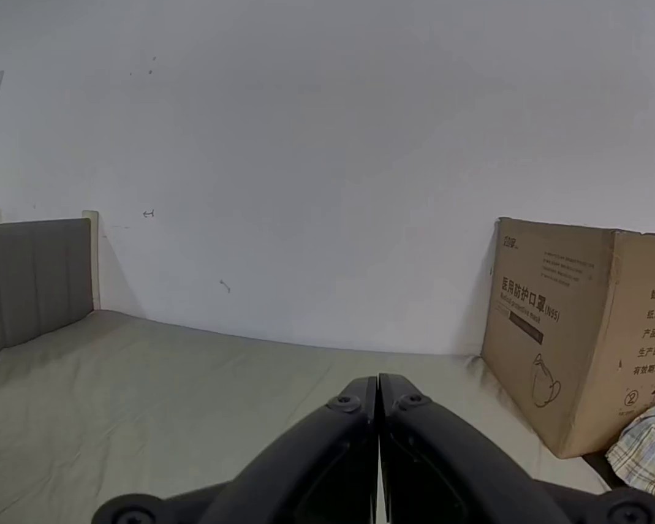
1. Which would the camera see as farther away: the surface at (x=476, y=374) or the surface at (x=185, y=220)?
The surface at (x=185, y=220).
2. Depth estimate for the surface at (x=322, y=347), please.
118.6 cm.
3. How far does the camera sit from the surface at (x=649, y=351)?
49.2 cm.
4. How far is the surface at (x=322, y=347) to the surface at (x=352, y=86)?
89.0 cm.
